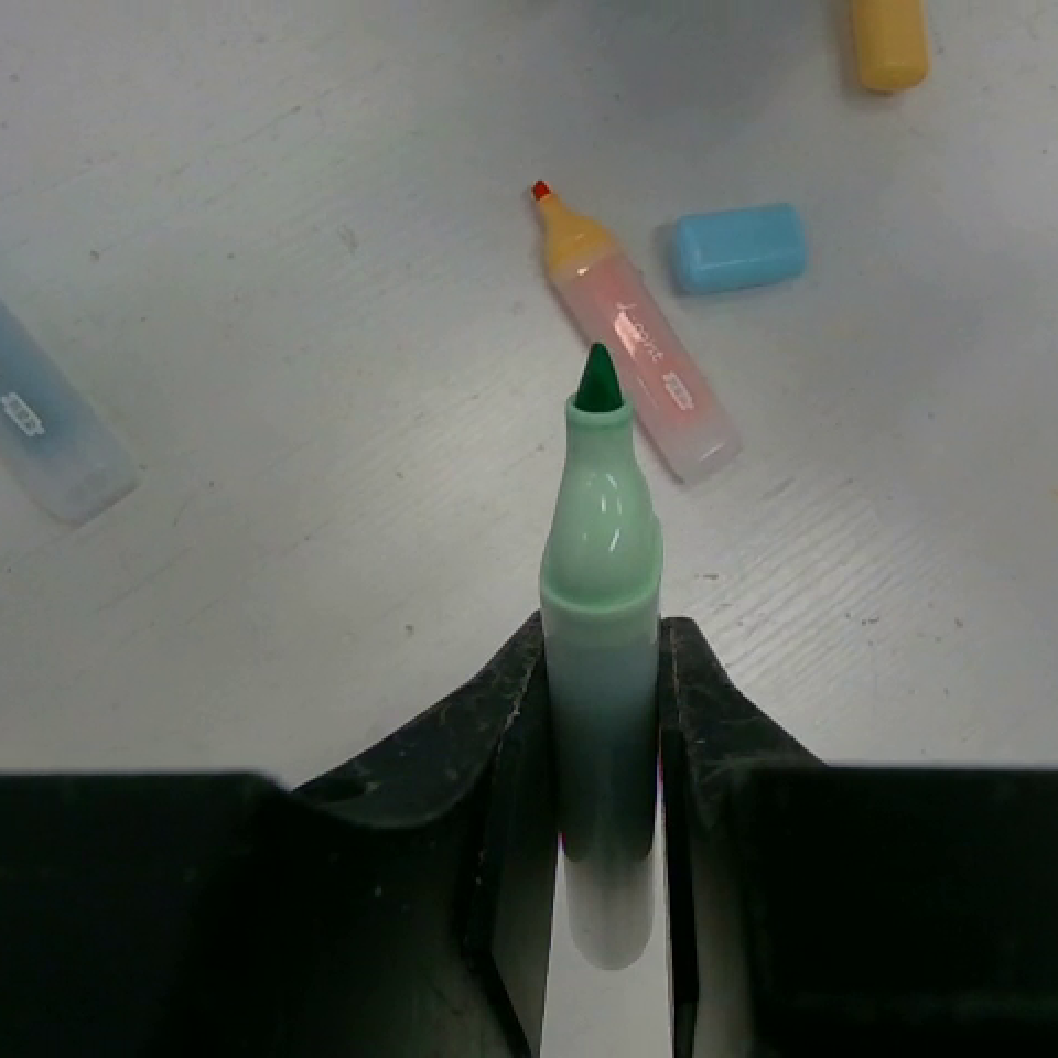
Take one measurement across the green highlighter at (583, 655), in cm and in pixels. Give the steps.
True size ≈ 1.4 cm
Opposite edges: (545, 654), (655, 657)
Apparent size = √((655 − 545)² + (657 − 654)²) = 110 px
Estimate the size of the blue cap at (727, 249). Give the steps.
True size ≈ 4.2 cm
Opposite edges: (672, 257), (803, 240)
Apparent size = √((803 − 672)² + (257 − 240)²) = 132 px
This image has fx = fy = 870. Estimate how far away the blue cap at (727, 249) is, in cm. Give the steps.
Depth = focal length × true size ÷ apparent size = 870 × 4.2 ÷ 132 = 27.7 cm
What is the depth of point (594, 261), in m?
0.261
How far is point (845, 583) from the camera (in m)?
0.288
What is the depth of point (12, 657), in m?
0.233
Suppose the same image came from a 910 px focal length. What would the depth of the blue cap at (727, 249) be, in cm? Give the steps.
Depth = focal length × true size ÷ apparent size = 910 × 4.2 ÷ 132 = 29.0 cm
